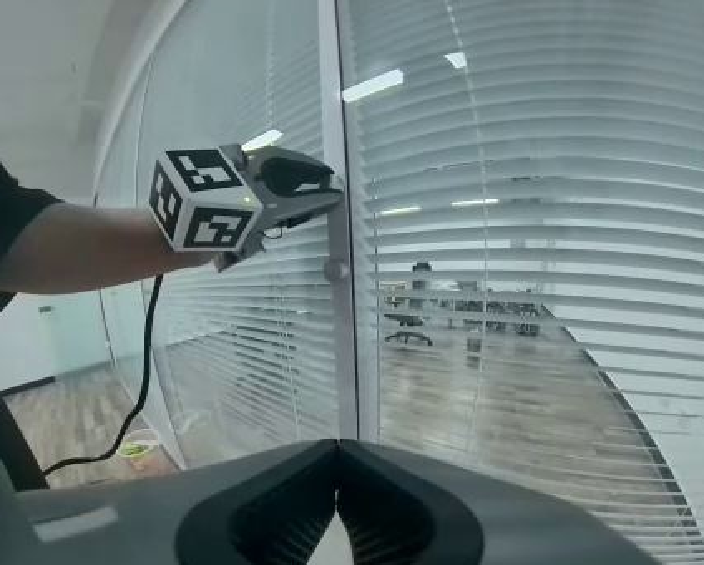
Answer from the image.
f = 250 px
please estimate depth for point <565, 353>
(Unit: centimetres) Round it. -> About 15 cm from the camera.
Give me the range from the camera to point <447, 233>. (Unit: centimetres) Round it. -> 20 cm from the camera.
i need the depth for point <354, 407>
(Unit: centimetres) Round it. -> It's roughly 25 cm from the lens.
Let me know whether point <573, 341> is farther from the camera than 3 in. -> yes
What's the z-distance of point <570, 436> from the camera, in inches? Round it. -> Point <570, 436> sits about 6 in away.
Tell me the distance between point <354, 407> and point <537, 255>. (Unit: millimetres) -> Best guess: 224 mm.
